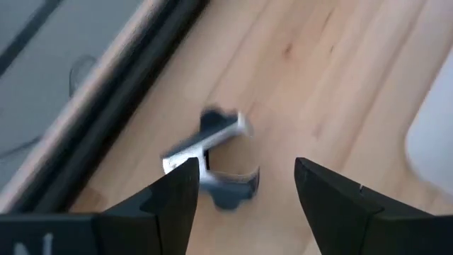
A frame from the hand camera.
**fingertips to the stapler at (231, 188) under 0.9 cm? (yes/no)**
no

